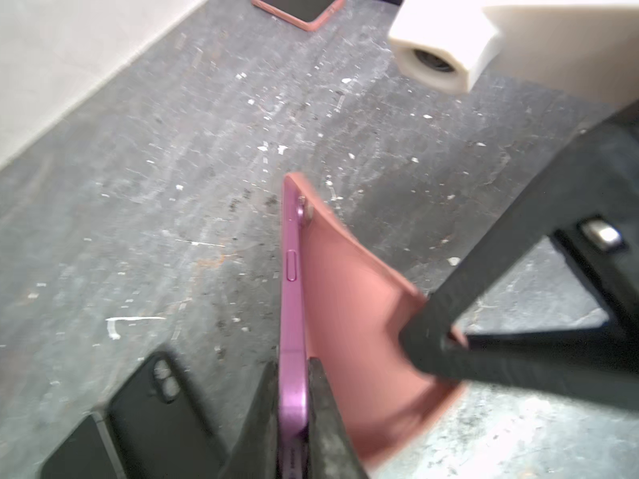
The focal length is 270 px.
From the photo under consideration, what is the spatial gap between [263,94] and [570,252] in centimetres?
34.2

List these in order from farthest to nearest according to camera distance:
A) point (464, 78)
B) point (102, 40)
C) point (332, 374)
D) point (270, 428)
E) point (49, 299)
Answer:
1. point (102, 40)
2. point (49, 299)
3. point (332, 374)
4. point (464, 78)
5. point (270, 428)

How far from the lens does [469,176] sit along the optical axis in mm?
257

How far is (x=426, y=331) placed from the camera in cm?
10.3

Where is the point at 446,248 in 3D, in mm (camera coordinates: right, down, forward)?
(106, 6, 239)

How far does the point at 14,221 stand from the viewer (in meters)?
0.347

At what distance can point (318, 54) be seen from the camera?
343 millimetres

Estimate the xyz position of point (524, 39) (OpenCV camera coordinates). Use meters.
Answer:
(0.062, -0.057, 0.086)

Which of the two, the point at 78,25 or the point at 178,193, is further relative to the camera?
the point at 78,25

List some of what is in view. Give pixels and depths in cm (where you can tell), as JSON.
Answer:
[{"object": "black case", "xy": [156, 410], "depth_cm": 23.0}, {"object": "purple phone", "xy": [292, 290]}, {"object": "pink phone case", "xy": [352, 315], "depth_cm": 12.0}]

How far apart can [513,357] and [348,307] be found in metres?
0.056

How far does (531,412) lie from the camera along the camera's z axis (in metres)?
0.196

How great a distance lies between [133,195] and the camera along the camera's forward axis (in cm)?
32.0

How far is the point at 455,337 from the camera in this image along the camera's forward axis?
104 millimetres

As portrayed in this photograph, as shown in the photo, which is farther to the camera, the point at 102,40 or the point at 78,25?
the point at 102,40

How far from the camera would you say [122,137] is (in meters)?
0.361

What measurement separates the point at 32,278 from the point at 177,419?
0.891 ft

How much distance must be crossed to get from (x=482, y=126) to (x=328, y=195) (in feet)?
0.523
